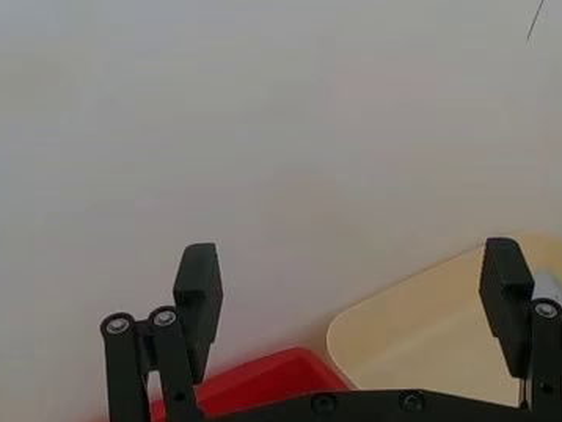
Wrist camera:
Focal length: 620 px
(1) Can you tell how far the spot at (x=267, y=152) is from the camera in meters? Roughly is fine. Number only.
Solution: 0.42
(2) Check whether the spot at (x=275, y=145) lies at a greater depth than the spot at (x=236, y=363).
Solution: No
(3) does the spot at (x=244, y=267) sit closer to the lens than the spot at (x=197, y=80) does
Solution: No
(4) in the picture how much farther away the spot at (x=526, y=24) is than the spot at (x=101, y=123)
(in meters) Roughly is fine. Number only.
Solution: 0.17
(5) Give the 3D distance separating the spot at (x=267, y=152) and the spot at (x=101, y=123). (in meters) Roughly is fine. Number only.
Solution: 0.12
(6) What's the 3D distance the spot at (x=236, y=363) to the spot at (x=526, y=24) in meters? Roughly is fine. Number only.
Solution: 0.38
